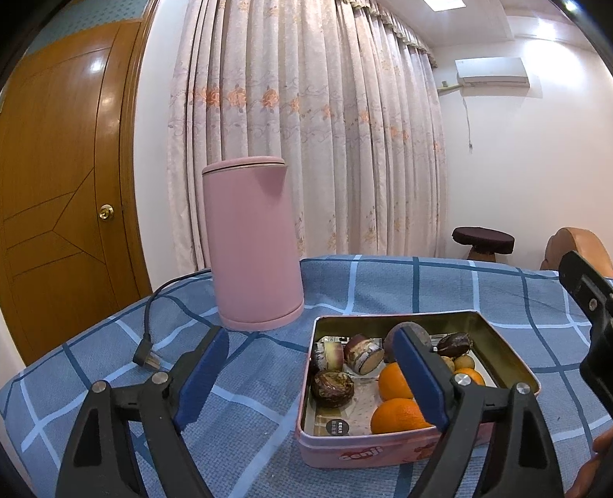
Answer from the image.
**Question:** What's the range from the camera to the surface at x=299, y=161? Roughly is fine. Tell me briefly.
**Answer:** Around 1.1m.

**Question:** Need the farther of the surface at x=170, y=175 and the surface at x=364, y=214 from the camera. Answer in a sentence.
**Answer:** The more distant is the surface at x=364, y=214.

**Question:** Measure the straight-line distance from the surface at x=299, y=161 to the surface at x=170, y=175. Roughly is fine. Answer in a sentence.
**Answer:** My estimate is 0.6m.

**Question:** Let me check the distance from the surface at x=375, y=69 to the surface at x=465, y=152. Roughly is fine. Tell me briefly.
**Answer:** Approximately 1.4m.

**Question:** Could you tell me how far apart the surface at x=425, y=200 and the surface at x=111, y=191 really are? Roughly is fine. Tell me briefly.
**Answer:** 2.2m or so.

